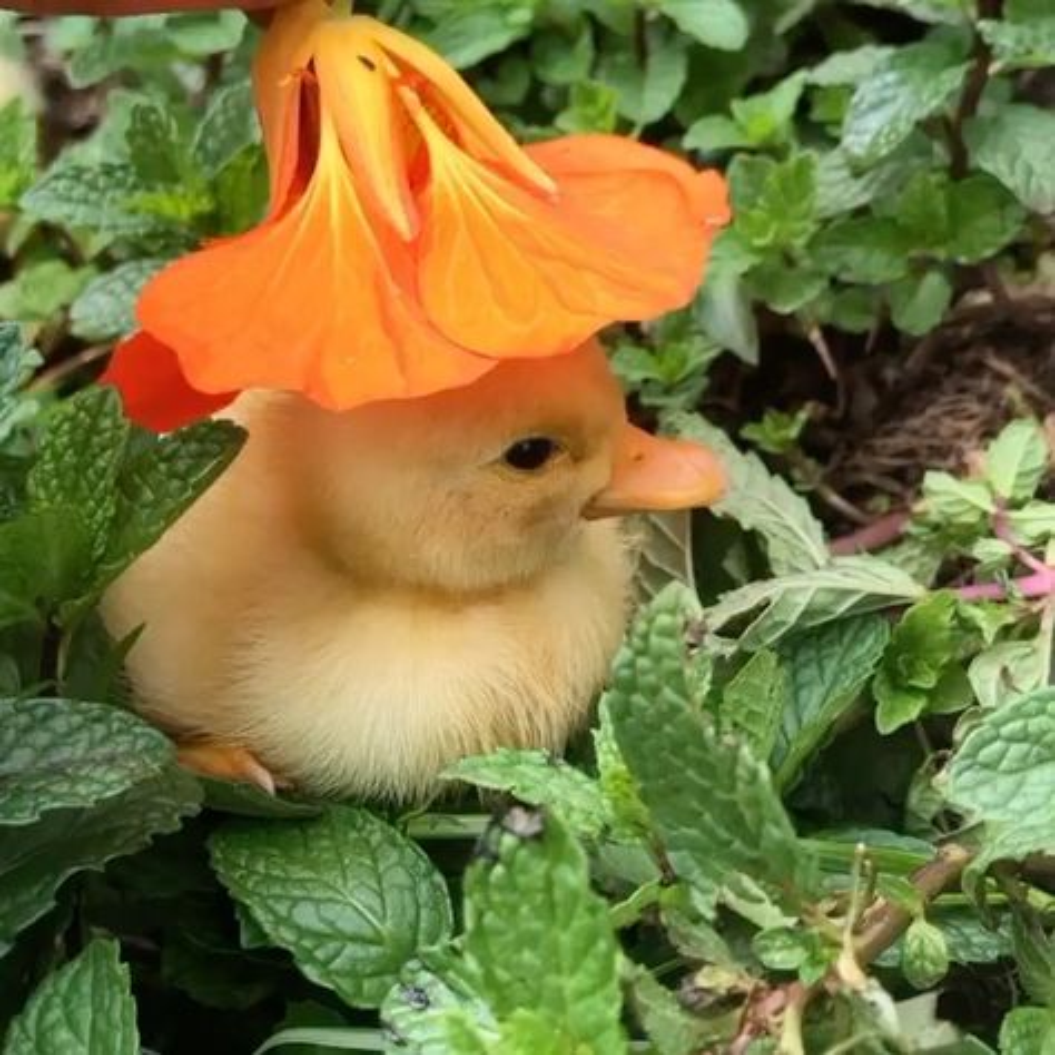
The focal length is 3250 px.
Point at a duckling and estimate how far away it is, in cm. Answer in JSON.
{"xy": [401, 579], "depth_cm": 36.5}
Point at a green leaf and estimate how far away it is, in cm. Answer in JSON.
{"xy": [697, 766], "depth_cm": 30.9}
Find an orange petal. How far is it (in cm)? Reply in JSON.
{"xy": [308, 308], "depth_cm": 33.8}
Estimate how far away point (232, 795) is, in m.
0.359
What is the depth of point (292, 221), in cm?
34.8
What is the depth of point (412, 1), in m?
0.458
